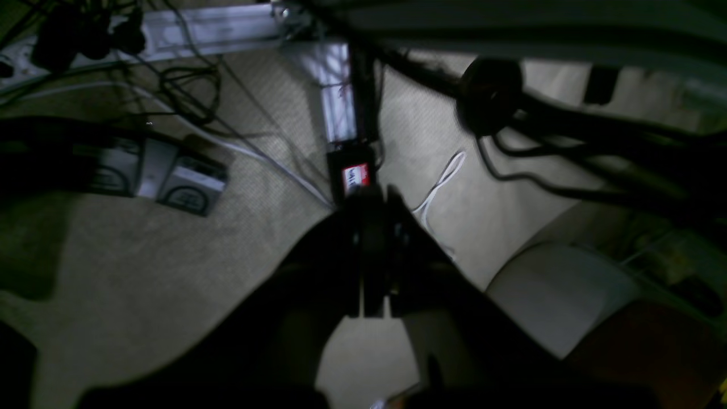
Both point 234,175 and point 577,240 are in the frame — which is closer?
point 234,175

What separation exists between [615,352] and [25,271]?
1.35 meters

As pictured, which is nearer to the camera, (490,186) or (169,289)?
(169,289)

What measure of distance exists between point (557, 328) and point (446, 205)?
1.749ft

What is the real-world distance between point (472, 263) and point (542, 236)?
1.184 ft

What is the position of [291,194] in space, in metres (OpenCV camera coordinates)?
(-0.171, -0.029, 0.673)

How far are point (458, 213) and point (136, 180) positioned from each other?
83.0 centimetres

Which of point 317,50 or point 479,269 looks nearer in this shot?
point 317,50

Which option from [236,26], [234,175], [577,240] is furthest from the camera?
[577,240]

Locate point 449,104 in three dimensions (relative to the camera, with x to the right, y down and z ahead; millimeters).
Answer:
(204, -263, 788)

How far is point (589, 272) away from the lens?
1.05 m

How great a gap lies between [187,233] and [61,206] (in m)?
0.19

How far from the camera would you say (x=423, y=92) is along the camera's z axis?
74.3cm

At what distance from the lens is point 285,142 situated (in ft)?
2.02

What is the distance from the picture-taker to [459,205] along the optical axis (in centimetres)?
97.8

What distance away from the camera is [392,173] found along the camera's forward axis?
81.2 centimetres

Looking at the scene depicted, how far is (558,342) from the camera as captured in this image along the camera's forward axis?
94.2cm

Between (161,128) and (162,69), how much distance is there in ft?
0.31

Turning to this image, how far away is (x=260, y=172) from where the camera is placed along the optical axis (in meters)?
0.62

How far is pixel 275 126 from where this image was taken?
1.950 feet

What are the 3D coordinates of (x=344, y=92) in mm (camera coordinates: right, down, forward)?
(-46, -212, 567)

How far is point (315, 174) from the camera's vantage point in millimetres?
675

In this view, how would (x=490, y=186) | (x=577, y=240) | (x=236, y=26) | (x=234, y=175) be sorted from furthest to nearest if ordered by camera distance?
(x=577, y=240) → (x=490, y=186) → (x=234, y=175) → (x=236, y=26)
